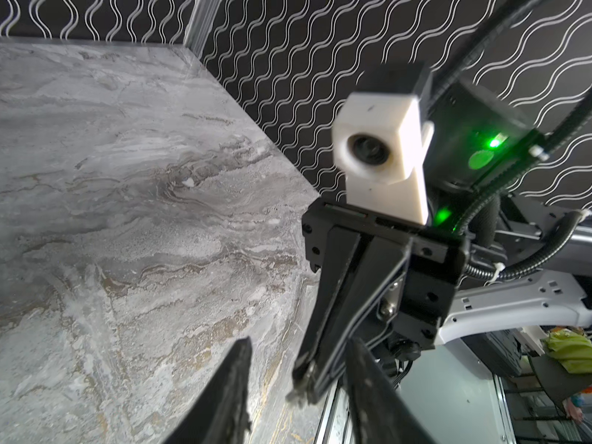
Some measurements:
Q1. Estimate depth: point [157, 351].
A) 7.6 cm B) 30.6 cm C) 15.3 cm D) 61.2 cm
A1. B

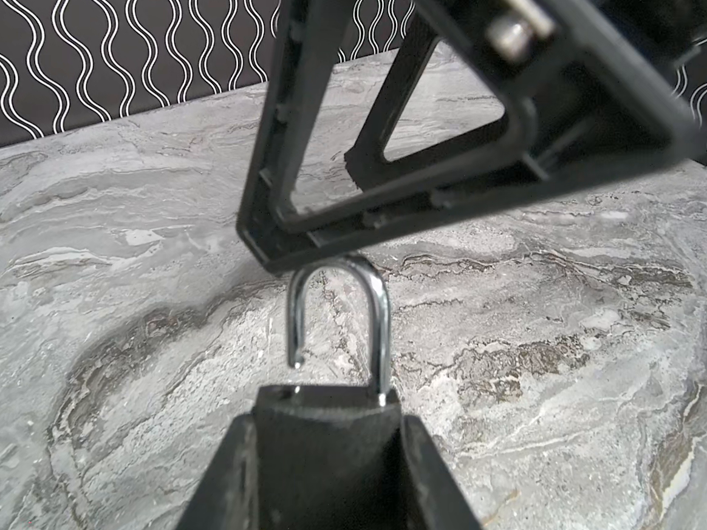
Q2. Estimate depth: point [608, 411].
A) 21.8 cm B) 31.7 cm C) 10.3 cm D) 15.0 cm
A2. B

